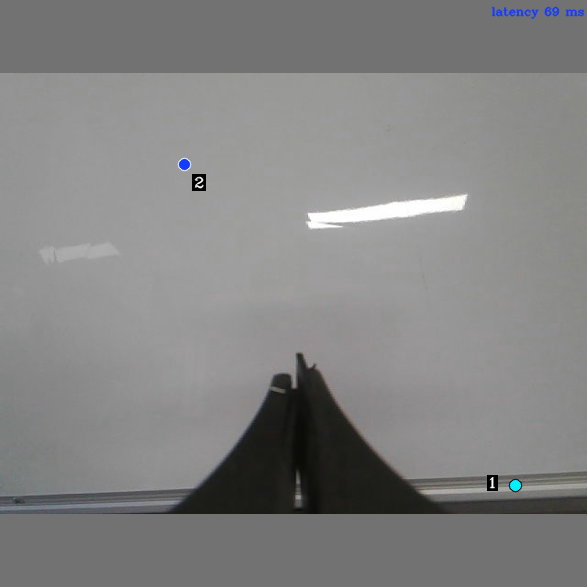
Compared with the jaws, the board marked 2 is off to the left.
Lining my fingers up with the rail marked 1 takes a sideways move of 15.9 cm right.
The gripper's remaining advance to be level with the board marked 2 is 27.2 cm.
